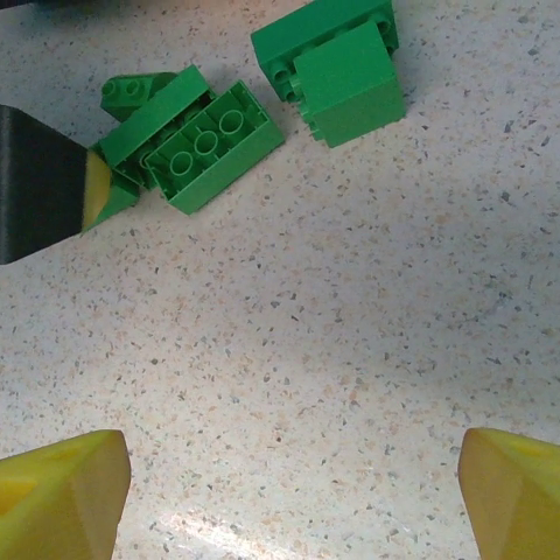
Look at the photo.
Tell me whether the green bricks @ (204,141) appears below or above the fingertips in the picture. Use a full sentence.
The green bricks @ (204,141) appears above the fingertips in the picture.
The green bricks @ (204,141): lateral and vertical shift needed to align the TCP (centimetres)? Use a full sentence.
In the wrist camera view, aligning the jaws with the green bricks @ (204,141) takes a move of 4.3 centimetres to the left and 3.5 centimetres up.
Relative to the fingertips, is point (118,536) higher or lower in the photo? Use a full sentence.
Point (118,536) is lower in the photo.
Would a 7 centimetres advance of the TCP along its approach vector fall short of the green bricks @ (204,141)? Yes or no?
yes
